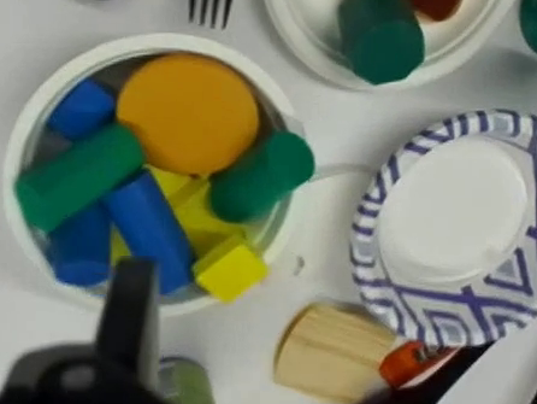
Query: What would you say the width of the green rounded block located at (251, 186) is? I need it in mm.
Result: My estimate is 29 mm.
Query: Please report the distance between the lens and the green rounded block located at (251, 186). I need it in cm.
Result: About 44.4 cm.
